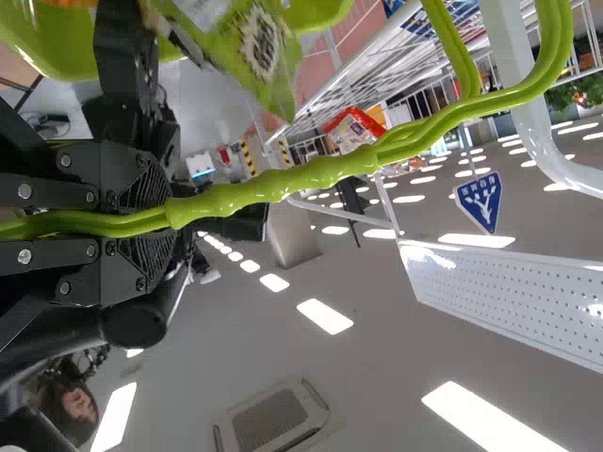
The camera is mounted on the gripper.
Guess how far the handle at pixel column 273, row 184 is from the lens. (Unit: inches)
6.0
the depth at pixel column 166, row 214, in inches?
5.8
Work out how far pixel column 231, row 199 is from the camera's viewpoint. (Unit: inches)
6.0
Next, the distance between the handle at pixel column 273, row 184 and pixel column 166, row 214. (Unit: inches)
1.8
